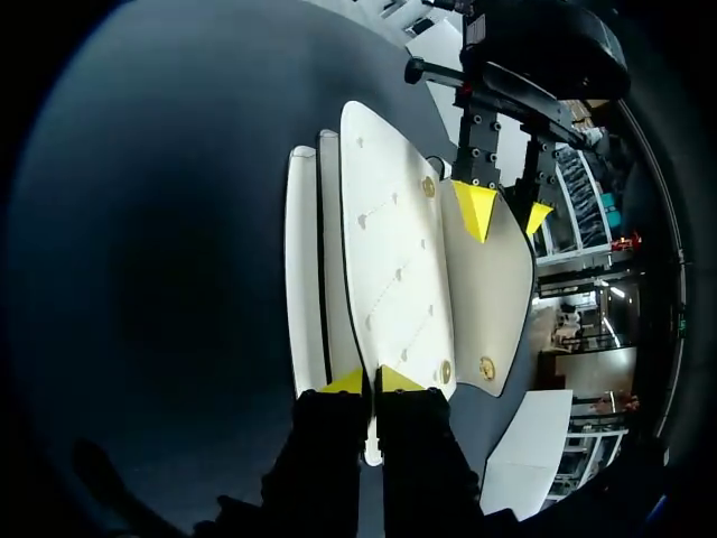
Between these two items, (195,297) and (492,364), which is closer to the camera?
(195,297)

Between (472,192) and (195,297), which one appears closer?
(195,297)

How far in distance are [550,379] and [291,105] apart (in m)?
4.817

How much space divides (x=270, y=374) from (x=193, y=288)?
2.58 inches

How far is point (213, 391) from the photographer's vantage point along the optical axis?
0.315ft

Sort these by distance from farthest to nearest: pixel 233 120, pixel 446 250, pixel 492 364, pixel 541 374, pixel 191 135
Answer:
pixel 541 374 > pixel 446 250 > pixel 492 364 > pixel 233 120 > pixel 191 135

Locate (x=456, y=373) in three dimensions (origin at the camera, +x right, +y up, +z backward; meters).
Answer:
(0.077, -0.086, -0.191)

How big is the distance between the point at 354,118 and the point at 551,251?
252.8cm

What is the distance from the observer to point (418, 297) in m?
0.152

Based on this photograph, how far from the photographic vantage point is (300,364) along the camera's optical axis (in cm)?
13.1

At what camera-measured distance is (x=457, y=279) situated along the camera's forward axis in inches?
7.36

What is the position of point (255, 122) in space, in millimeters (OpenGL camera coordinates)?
(-85, 114, -132)

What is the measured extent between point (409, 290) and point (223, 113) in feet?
0.600

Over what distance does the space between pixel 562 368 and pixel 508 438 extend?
4.200 meters

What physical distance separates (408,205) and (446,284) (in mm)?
72

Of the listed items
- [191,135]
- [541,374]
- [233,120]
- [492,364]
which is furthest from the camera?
[541,374]

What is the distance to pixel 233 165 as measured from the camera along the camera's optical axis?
4.76 inches

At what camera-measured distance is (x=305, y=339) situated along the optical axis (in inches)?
5.33

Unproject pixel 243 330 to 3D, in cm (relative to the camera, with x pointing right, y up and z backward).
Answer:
(-7.0, -2.9, -11.5)

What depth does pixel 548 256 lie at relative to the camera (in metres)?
1.773

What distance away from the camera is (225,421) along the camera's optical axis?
3.77 inches

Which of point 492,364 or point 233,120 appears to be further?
point 492,364

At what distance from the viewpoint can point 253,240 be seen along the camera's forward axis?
4.99 inches
